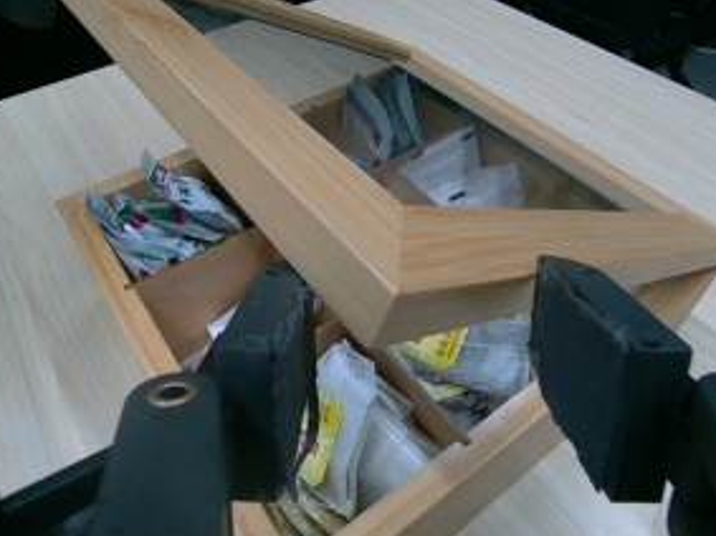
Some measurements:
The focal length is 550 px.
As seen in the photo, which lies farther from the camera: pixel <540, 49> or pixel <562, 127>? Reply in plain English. Between pixel <540, 49> and pixel <562, 127>, the greater distance from the camera belongs to pixel <540, 49>.
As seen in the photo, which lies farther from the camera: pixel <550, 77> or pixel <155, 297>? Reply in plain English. Between pixel <550, 77> and pixel <155, 297>, the greater distance from the camera belongs to pixel <550, 77>.
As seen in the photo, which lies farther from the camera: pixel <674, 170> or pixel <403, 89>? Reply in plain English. Between pixel <674, 170> and pixel <403, 89>, the greater distance from the camera belongs to pixel <674, 170>.
